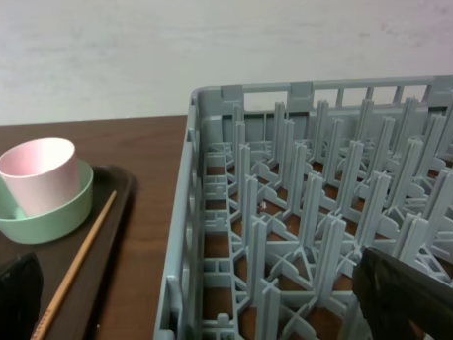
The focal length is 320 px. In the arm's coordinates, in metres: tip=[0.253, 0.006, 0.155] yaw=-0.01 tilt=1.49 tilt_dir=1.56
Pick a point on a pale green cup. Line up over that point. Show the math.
Pale green cup: pixel (43, 221)
Spot straight below the gripper: below the image
Gap right in the image ≈ -0.159 m
Gap up in the image ≈ 0.177 m
Image right, in the arm's axes = (cos(yaw), sin(yaw)) = (cos(-0.01), sin(-0.01)) = (1.000, -0.010)
Image up, in the arm's axes = (-sin(yaw), cos(yaw)) = (0.010, 1.000)
Move = gap right * image right + gap up * image up = -0.159 * (1.000, -0.010) + 0.177 * (0.010, 1.000) = (-0.157, 0.179) m
New position = tip + move = (0.253, 0.006) + (-0.157, 0.179) = (0.096, 0.185) m
Distance to move = sqrt((-0.157)^2 + 0.179^2) = 0.238 m
Lined up before moving (within 0.02 m)? 0.238 >= 0.02, so no
